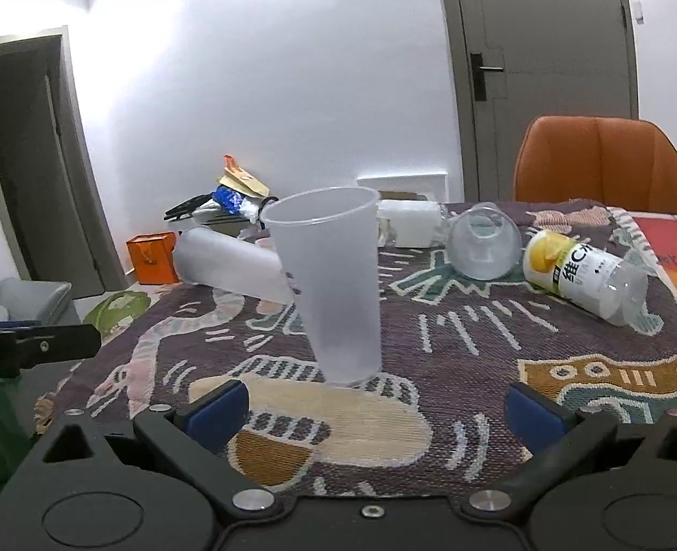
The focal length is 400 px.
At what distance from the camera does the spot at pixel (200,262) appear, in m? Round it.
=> Around 0.5 metres.
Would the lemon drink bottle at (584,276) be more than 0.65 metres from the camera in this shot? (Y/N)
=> N.
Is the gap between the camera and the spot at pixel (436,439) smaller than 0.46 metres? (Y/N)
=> Y.
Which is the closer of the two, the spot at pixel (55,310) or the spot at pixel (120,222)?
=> The spot at pixel (55,310) is closer.
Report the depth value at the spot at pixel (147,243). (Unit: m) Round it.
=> The depth is 2.5 metres.
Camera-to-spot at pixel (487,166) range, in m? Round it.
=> It's roughly 1.7 metres from the lens.
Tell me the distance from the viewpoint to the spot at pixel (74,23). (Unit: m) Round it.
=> Close to 1.9 metres.
